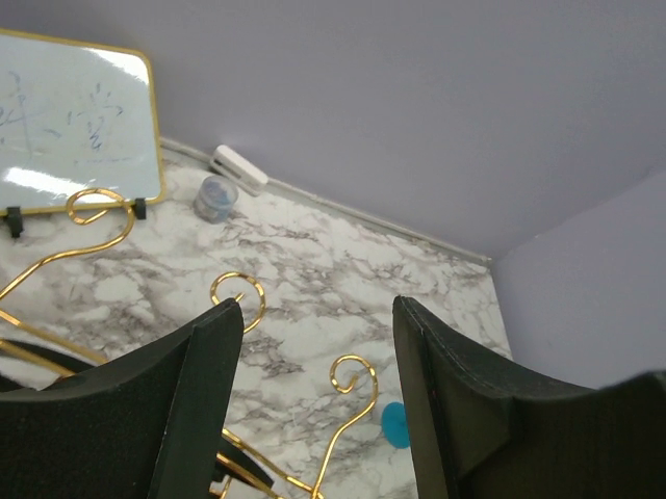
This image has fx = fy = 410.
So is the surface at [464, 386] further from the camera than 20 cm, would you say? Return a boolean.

False

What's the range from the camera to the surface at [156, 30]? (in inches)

21.4 in.

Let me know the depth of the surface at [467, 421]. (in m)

0.068 m.

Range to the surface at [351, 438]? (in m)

0.629 m.

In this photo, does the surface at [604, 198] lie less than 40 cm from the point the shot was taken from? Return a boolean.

False

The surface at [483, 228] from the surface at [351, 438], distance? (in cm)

59.4 cm.

